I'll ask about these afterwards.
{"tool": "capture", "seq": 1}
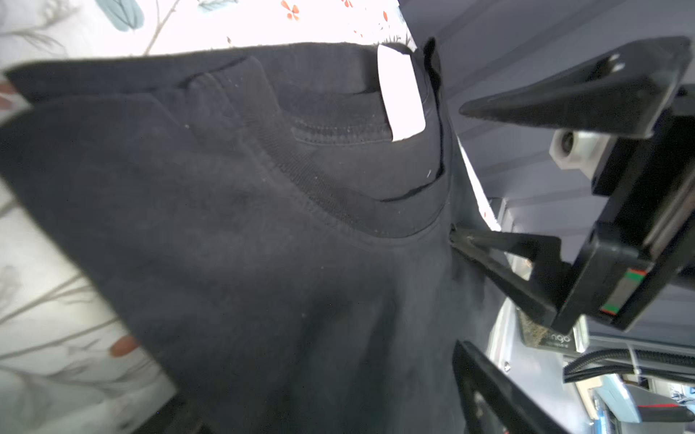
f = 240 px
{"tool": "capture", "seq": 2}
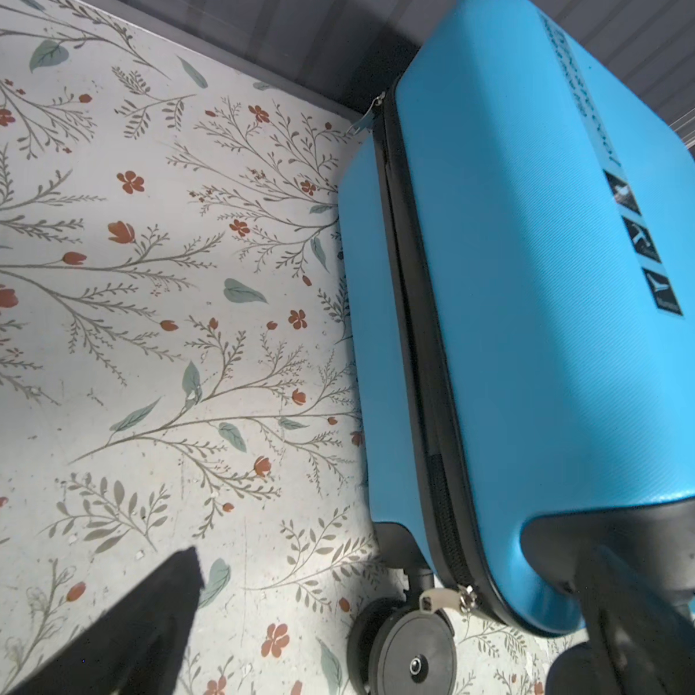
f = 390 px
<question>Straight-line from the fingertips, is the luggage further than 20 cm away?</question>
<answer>Nope.</answer>
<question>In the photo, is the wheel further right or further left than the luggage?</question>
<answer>left</answer>
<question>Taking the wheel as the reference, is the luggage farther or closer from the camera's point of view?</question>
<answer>closer</answer>
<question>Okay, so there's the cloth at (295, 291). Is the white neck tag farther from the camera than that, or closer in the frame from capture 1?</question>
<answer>farther</answer>
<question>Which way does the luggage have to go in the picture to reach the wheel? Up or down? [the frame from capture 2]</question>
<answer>down</answer>
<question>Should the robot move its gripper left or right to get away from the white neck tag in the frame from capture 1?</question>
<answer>left</answer>
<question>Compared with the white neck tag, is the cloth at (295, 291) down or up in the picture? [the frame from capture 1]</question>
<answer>down</answer>
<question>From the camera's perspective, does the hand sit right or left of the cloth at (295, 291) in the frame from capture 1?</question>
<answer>right</answer>
